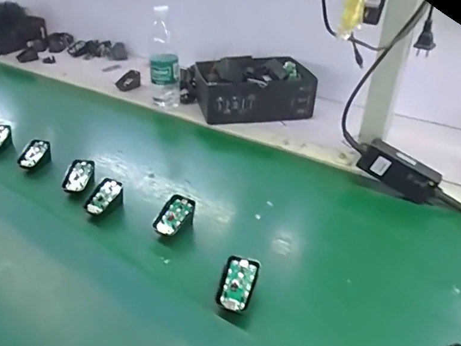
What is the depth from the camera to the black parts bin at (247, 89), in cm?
95.5
